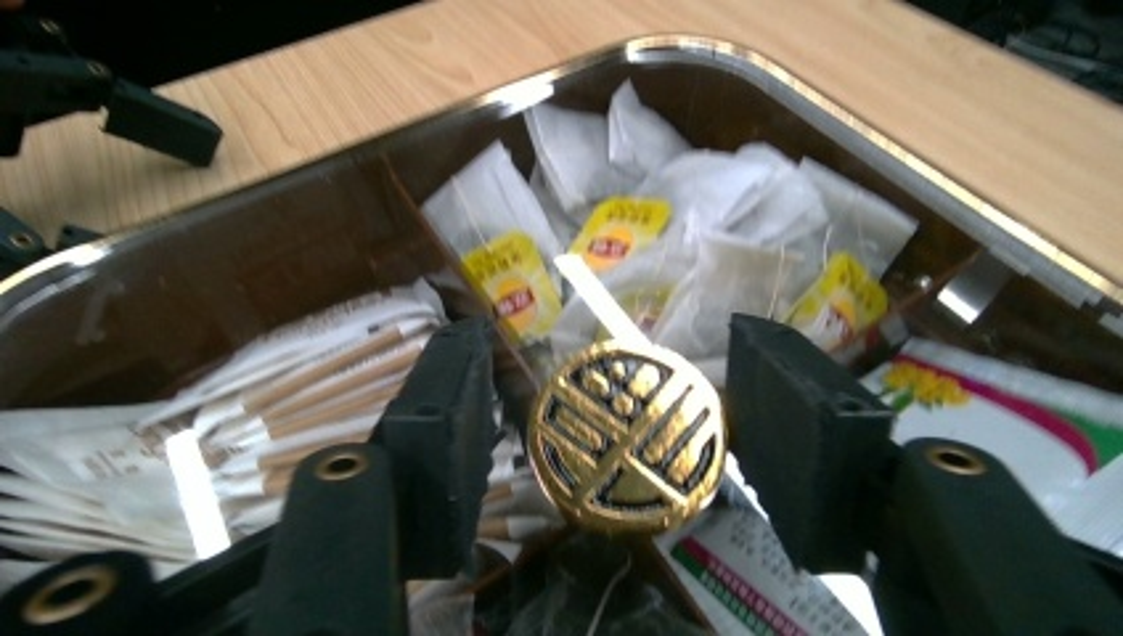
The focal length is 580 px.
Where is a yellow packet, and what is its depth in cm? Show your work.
Location: (626, 223)
Edges: (587, 261), (648, 200)
Span in the image = √((648 − 587)² + (261 − 200)²) = 86 px
Real span ≈ 2.7 cm
Depth = focal length × real span ÷ span in the image = 580 × 2.7 ÷ 86 = 18.2 cm
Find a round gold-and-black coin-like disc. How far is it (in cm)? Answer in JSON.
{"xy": [626, 438], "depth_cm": 8.2}
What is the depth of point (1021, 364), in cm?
15.5
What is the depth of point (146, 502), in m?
0.126
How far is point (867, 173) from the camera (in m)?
0.174
